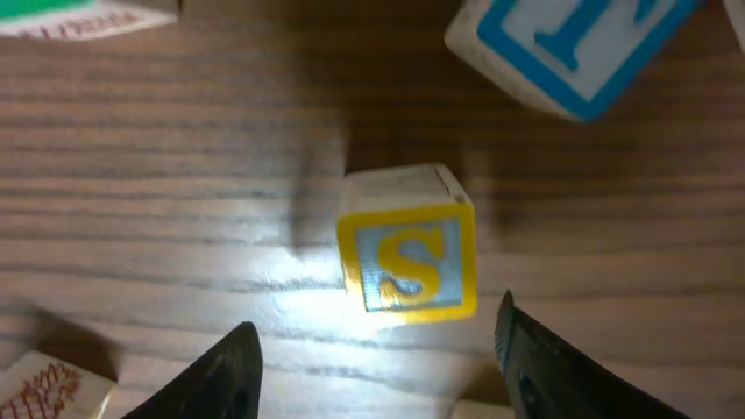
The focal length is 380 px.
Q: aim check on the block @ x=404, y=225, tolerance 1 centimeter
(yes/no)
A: no
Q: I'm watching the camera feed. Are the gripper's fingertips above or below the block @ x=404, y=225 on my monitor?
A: below
